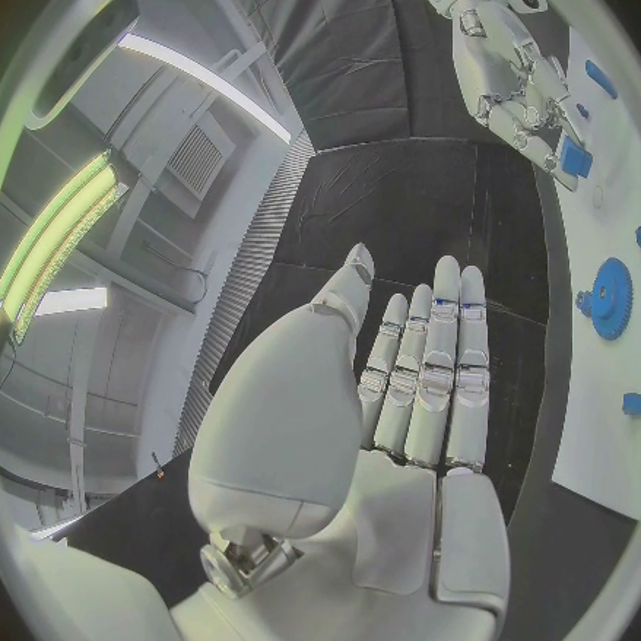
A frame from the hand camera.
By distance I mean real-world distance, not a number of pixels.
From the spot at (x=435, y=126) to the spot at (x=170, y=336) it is 245.7 cm.
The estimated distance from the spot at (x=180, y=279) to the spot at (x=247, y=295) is 105.5 cm.
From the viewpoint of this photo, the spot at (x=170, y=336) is 157.1 cm away.
